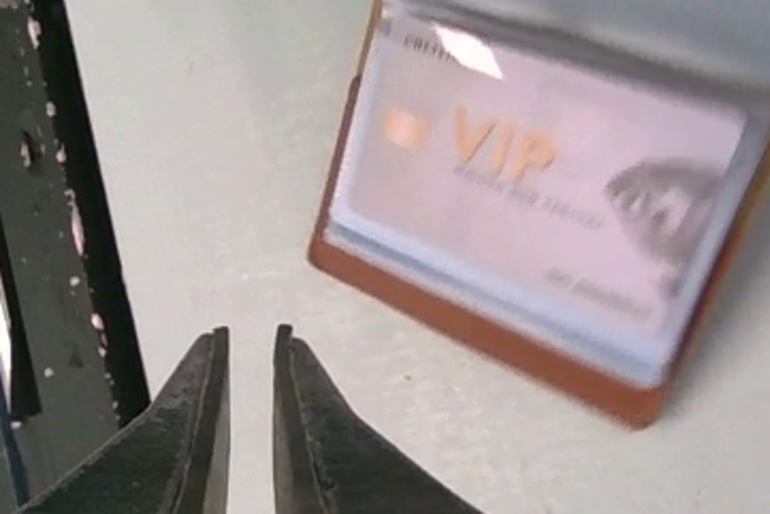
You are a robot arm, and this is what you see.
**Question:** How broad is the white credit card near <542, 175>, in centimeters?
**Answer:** 9.1 cm.

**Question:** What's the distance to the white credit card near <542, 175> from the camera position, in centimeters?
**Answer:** 21.7 cm.

